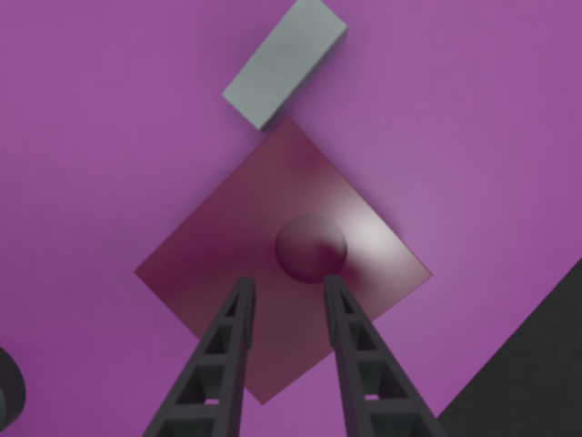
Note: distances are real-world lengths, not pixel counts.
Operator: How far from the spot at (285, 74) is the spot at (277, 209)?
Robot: Approx. 8 cm
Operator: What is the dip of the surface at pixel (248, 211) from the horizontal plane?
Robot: Approx. 0 deg
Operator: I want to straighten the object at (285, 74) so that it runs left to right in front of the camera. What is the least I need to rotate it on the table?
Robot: Approx. 47 deg
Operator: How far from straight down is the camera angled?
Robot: Approx. 12 deg
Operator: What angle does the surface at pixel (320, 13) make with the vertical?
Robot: Approx. 90 deg
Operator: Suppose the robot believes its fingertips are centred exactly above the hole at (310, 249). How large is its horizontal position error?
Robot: Approx. 1 cm
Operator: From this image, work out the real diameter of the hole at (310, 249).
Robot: Approx. 4 cm
